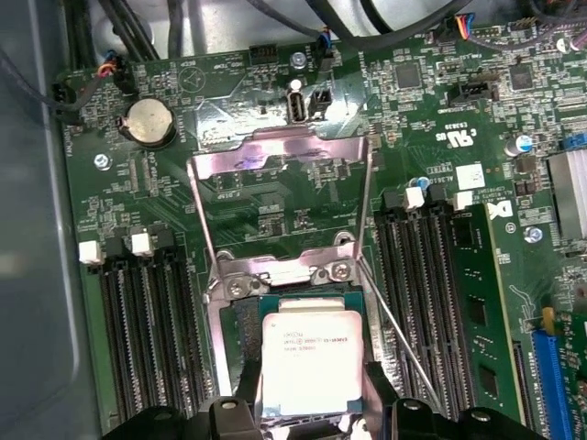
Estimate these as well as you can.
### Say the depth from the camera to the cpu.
6.0 in

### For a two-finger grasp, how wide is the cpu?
1.7 in

